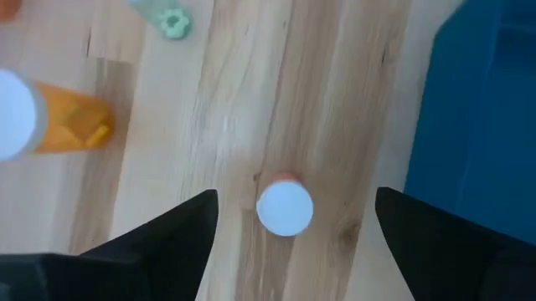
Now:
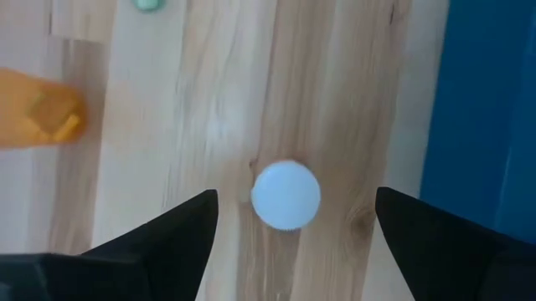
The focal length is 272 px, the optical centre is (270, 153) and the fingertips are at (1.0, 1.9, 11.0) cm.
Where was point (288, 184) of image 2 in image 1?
[286, 196]
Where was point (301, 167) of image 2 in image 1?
[297, 183]
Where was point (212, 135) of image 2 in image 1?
[222, 149]
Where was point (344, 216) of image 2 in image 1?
[333, 227]
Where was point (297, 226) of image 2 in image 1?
[293, 233]
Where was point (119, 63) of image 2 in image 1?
[146, 82]
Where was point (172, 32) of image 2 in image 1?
[194, 59]
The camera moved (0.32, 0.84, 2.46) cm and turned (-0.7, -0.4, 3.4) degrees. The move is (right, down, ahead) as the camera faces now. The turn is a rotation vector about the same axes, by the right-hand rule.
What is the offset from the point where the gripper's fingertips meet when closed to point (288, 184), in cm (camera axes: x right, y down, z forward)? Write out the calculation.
Match in image 1: (286, 196)
Lens distortion: small
Without the rotation = (286, 196) rotated by (0.7, 0.4, -3.4) degrees = (290, 192)
Disparity in y = 192 − 184 = 8 px, too small to triangulate
Estimated depth ≈ 9.8 cm
Right of the camera = (x − centre x) × depth ÷ focal length = (288 − 270) × 9.8 ÷ 272 = 0.6 cm
Down from the camera = (y − centre y) × depth ÷ focal length = (184 − 153) × 9.8 ÷ 272 = 1.1 cm
From the fingertips = (right, down, depth) − fingertips = (0.6, 1.1, 9.8) − (1.0, 1.9, 11.0) = (-0.4, -0.8, -1.2) cm
Between the fingers? maybe
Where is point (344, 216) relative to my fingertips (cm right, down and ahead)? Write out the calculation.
Match in image 1: (333, 227)
Lens distortion: small
Without the rotation = (333, 227) rotated by (0.7, 0.4, -3.4) degrees = (339, 220)
Disparity in x = 339 − 344 = -5 px, too small to triangulate
Estimated depth ≈ 16.2 cm
Right of the camera = (x − centre x) × depth ÷ focal length = (344 − 270) × 16.2 ÷ 272 = 4.4 cm
Down from the camera = (y − centre y) × depth ÷ focal length = (216 − 153) × 16.2 ÷ 272 = 3.8 cm
From the fingertips = (right, down, depth) − fingertips = (4.4, 3.8, 16.2) − (1.0, 1.9, 11.0) = (3.4, 1.9, 5.2) cm
Between the fingers? no
